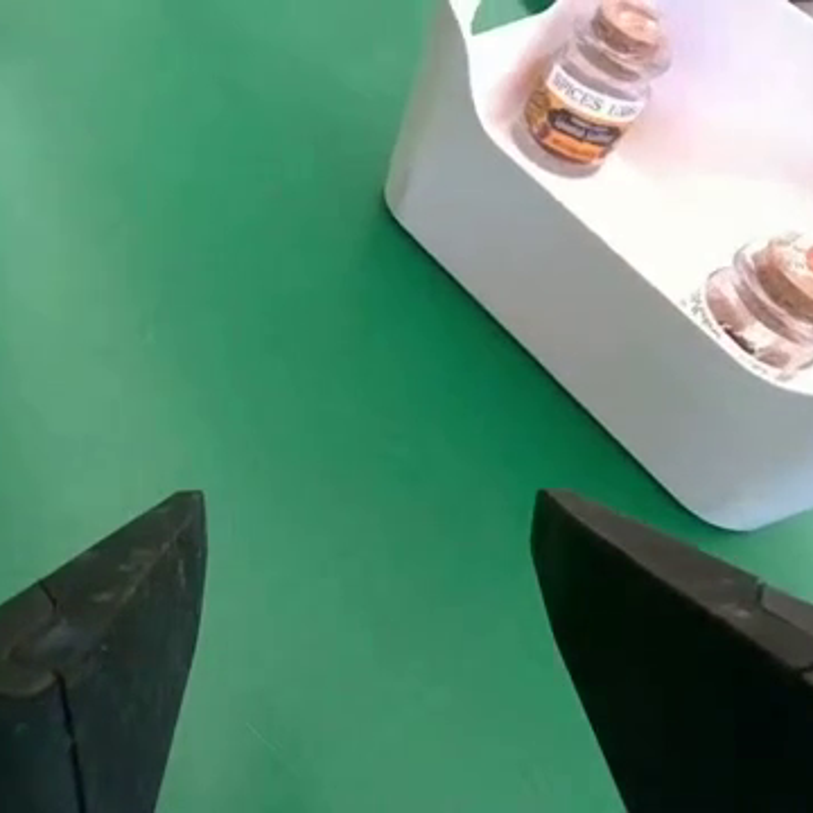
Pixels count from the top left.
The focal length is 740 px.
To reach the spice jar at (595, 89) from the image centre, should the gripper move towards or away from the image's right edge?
Towards.

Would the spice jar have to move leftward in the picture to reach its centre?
Yes.

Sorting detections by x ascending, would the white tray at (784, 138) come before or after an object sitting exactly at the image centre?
After.

